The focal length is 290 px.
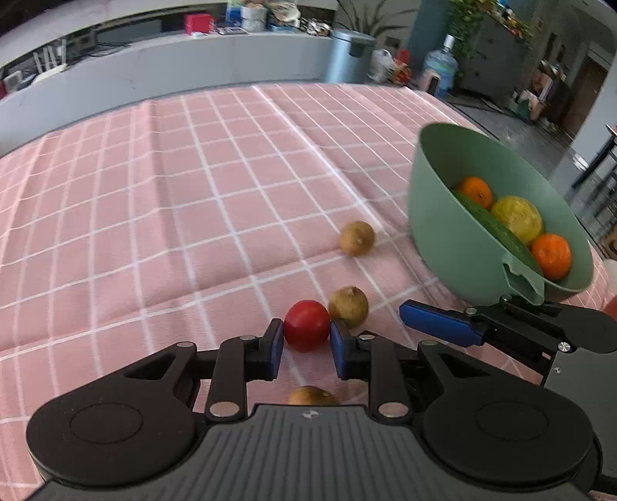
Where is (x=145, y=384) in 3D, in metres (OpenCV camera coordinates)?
(-0.044, 0.034, 0.063)

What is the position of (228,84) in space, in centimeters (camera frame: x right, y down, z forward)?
(-45.1, -95.7, 134.1)

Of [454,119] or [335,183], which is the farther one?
[454,119]

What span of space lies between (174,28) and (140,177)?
1.582 meters

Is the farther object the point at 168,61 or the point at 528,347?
the point at 168,61

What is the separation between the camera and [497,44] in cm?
170.8

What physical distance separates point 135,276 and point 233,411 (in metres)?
0.153

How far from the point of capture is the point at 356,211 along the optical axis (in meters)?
0.248

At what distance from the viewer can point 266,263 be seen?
0.199 meters

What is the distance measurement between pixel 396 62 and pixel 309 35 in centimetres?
82.3

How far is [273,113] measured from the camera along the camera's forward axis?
34.3cm

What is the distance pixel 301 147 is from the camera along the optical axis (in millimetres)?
298

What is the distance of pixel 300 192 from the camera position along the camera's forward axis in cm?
25.1

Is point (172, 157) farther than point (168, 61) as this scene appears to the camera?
No

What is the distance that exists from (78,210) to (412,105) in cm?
54.8

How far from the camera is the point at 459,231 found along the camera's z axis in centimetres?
15.6

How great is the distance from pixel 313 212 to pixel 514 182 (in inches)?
8.91

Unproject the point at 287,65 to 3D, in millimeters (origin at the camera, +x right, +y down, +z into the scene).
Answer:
(-133, -1110, 1401)

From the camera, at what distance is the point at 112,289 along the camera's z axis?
0.532 ft

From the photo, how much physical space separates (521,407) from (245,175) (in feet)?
0.850

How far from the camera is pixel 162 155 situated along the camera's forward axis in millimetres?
257

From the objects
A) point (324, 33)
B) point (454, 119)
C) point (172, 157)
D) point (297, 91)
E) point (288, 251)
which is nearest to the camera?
point (288, 251)

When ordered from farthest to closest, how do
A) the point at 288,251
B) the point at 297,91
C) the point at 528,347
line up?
the point at 297,91, the point at 288,251, the point at 528,347
